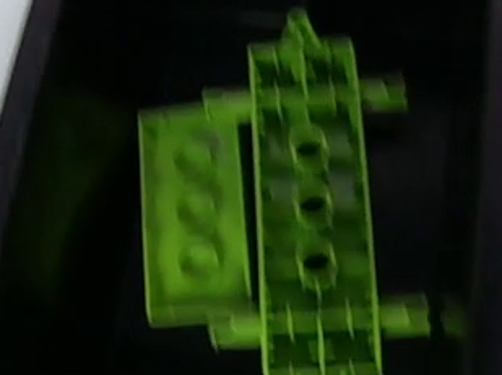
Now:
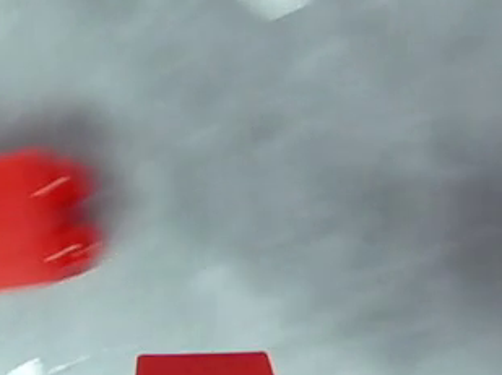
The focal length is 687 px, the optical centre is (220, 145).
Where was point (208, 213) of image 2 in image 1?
out of view
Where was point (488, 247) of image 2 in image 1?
out of view
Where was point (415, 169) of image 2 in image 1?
out of view
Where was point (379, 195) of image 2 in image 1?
out of view
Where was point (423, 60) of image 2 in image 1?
out of view
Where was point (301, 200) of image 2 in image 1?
out of view
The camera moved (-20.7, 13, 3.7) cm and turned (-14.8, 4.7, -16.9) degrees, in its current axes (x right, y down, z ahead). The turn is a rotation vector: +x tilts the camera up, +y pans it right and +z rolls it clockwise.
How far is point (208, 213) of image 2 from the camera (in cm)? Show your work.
In image 1: out of view, so can't triangulate
Depth by eye ~ 18.2 cm
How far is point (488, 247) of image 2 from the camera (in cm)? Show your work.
In image 1: out of view, so can't triangulate
Depth by eye ~ 17.4 cm
